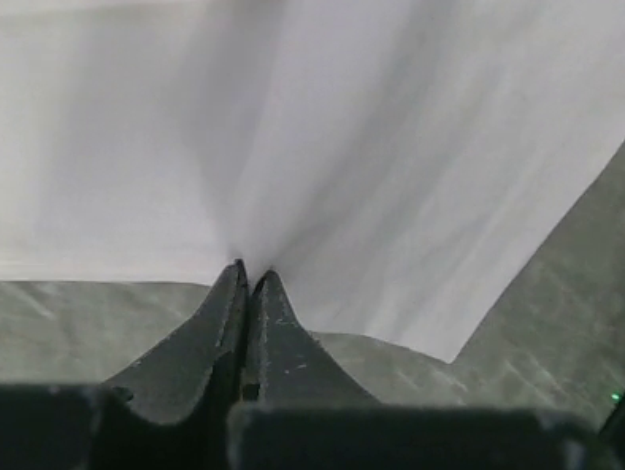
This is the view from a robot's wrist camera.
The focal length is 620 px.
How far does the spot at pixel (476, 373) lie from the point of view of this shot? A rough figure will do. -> 276 millimetres
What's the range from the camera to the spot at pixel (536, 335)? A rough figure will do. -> 273 millimetres
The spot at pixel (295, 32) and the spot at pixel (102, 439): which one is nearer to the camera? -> the spot at pixel (102, 439)
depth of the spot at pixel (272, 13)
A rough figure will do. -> 202 millimetres
